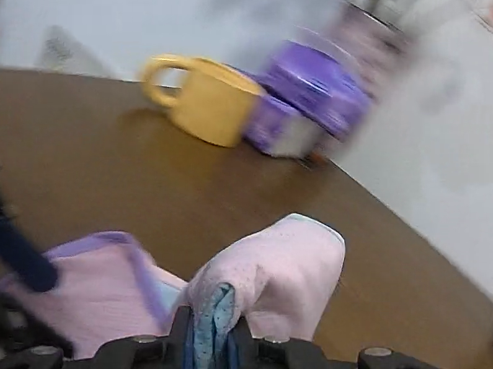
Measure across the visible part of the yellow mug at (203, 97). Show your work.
Actual span ≈ 13.7 cm
Edges: (143, 69), (247, 118)
Apparent span = sqrt((247 - 143)^2 + (118 - 69)^2) = 115 px
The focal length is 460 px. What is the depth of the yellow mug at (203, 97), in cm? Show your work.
Depth = focal length * actual span / apparent span = 460 * 13.7 / 115 = 54.8 cm
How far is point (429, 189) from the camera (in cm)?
70.7
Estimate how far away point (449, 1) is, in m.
0.65
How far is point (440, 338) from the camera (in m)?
0.42
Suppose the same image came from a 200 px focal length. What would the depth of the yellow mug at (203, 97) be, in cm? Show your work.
Depth = focal length * actual span / apparent span = 200 * 13.7 / 115 = 23.8 cm
